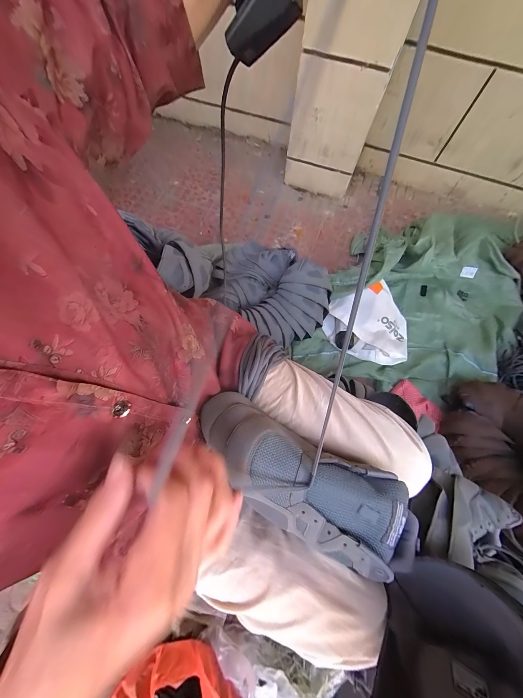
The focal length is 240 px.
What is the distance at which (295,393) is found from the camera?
337 millimetres

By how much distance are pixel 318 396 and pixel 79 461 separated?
27.0 centimetres

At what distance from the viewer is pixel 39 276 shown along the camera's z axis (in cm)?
13.7

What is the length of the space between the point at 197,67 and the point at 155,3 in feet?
0.19

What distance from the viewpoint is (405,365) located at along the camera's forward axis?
804 millimetres

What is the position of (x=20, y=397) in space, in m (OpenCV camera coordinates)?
(-0.131, 0.026, 0.128)

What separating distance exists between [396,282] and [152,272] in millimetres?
975

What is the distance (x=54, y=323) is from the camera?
142 millimetres

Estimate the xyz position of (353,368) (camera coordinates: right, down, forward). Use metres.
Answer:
(0.298, 0.064, 0.763)

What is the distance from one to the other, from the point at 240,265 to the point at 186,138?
860 mm

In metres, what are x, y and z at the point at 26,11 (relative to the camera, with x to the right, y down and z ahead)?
(-0.154, -0.220, 0.154)

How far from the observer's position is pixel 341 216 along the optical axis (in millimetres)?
1041

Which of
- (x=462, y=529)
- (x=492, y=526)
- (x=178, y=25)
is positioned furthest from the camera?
(x=492, y=526)

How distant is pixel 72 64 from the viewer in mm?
182

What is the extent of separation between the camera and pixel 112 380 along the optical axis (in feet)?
0.58

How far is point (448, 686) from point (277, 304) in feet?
2.25

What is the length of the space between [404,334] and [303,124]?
2.870 feet

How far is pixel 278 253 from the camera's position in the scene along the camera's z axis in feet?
2.43

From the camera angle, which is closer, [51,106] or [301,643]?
[51,106]

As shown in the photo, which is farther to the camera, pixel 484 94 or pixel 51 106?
pixel 484 94

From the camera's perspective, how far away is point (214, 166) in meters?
1.06

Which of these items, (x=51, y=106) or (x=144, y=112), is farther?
(x=144, y=112)

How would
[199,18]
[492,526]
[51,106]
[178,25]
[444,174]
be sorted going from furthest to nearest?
[444,174], [492,526], [199,18], [178,25], [51,106]
